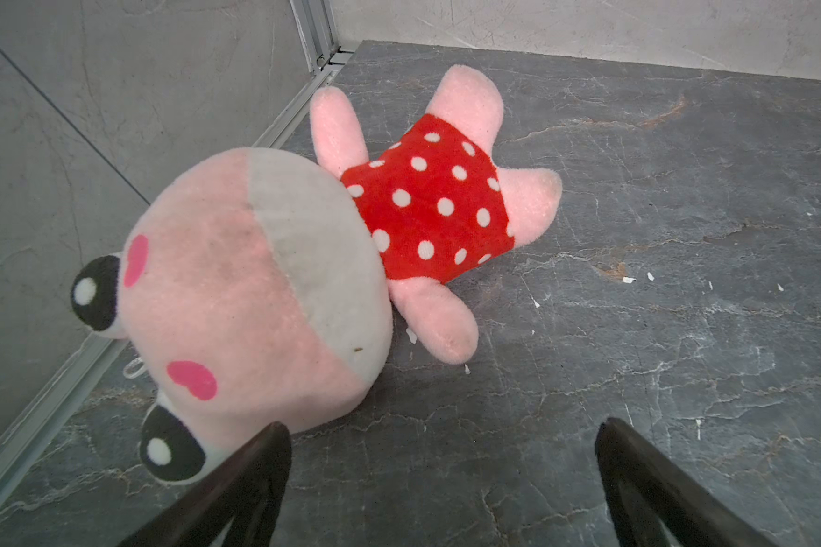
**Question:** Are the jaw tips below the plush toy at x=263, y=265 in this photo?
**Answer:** yes

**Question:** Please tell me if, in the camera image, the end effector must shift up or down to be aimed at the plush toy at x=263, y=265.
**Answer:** up

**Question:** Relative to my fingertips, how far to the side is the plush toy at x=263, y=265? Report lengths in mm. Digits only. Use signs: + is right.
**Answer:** -58

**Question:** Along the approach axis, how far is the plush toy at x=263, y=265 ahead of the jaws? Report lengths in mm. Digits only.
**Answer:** 28

